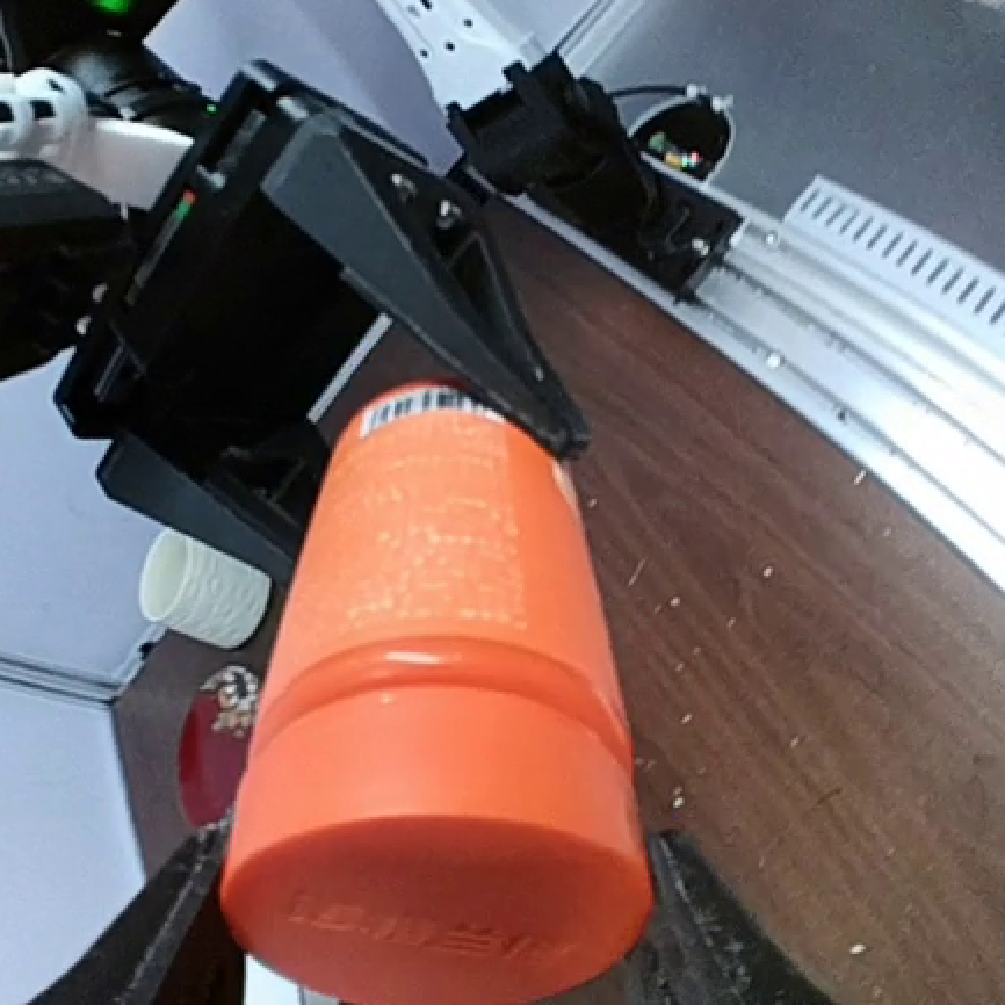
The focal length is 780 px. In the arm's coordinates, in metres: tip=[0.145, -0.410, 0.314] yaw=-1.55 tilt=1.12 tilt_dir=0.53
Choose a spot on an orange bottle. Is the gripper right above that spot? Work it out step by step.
Orange bottle: pixel (439, 841)
Spot straight below the gripper: (435, 877)
Offset right in the image ≈ 0.020 m
Offset up in the image ≈ 0.005 m
Image right, in the arm's axes = (cos(yaw), sin(yaw)) = (cos(-1.55), sin(-1.55)) = (0.021, -1.000)
Image up, in the arm's axes = (-sin(yaw), cos(yaw)) = (1.000, 0.021)
Move = offset right × image right + offset up × image up = 0.020 × (0.021, -1.000) + 0.005 × (1.000, 0.021) = (0.005, -0.020) m
New position = tip + move = (0.145, -0.410) + (0.005, -0.020) = (0.150, -0.430) m
Length of the move = √(0.005² + (-0.020)²) = 0.021 m
Lined up (within 0.02 m)? 0.021 ≥ 0.02, so no
